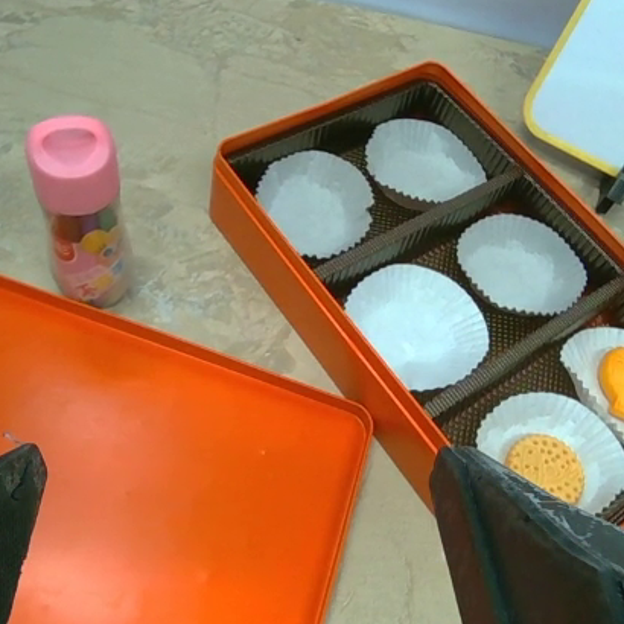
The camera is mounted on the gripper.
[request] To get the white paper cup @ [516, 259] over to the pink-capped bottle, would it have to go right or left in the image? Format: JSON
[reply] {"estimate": "left"}
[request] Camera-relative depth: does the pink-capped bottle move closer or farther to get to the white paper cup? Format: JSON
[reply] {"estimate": "farther"}
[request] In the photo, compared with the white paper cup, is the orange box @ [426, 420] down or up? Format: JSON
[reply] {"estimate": "down"}
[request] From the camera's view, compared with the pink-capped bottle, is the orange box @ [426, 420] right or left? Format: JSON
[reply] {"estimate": "right"}
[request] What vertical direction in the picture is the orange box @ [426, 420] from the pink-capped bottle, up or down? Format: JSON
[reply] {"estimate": "down"}
